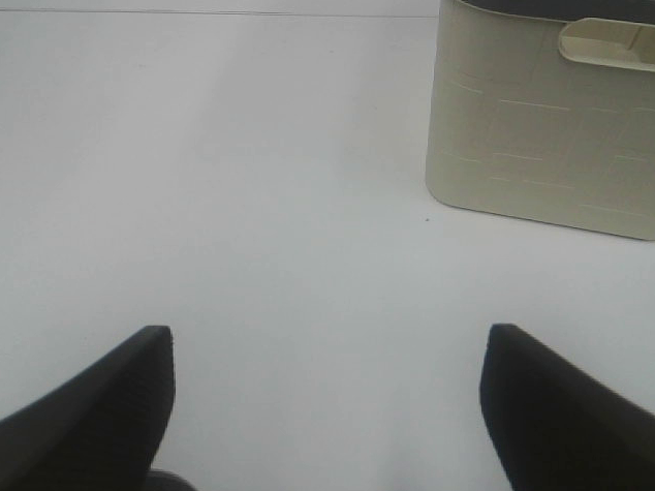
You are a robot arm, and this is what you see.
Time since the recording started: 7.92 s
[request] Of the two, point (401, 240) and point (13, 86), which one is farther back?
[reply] point (13, 86)
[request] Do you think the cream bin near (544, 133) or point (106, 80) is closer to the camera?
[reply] cream bin near (544, 133)
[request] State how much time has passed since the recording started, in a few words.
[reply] 7.92 seconds
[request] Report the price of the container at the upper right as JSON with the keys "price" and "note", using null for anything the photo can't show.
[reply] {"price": null, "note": "The photo doesn't show what the container cost."}
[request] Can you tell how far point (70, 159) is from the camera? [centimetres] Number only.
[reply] 50.6
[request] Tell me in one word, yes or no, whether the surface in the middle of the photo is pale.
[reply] Yes
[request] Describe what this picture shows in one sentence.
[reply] A beige bin with a dark top edge and a cut-out handle sits at the upper right of a mostly bare white surface, with dark gripper fingers at the bottom corners.
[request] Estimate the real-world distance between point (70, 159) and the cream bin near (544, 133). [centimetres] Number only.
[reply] 42.8
